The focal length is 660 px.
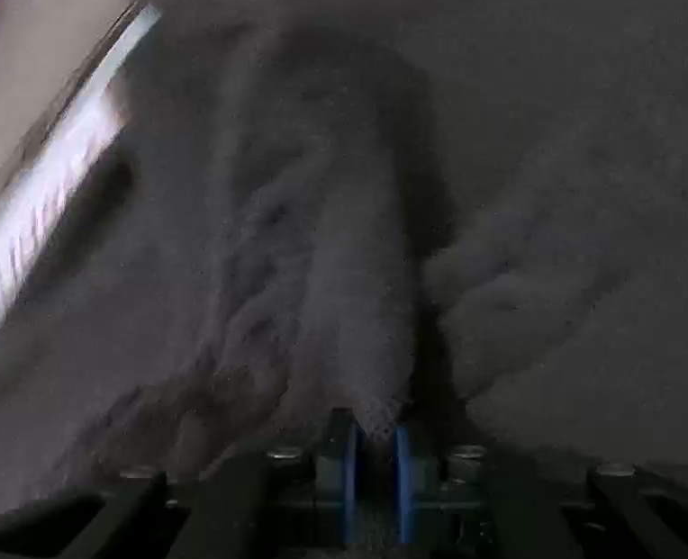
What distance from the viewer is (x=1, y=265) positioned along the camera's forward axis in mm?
431

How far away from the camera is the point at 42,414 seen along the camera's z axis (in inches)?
10.30

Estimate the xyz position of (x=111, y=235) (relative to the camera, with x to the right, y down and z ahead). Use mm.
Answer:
(-108, -20, 298)

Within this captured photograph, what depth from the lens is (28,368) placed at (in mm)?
293

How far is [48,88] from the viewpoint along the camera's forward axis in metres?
0.445

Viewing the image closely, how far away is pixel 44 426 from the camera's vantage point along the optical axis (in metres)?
0.257

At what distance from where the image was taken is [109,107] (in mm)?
412

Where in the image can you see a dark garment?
(560, 101)

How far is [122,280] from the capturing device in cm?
25.9

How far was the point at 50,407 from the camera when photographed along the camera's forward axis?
0.852ft

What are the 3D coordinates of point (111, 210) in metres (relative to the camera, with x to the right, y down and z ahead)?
(-0.115, -0.034, 0.316)
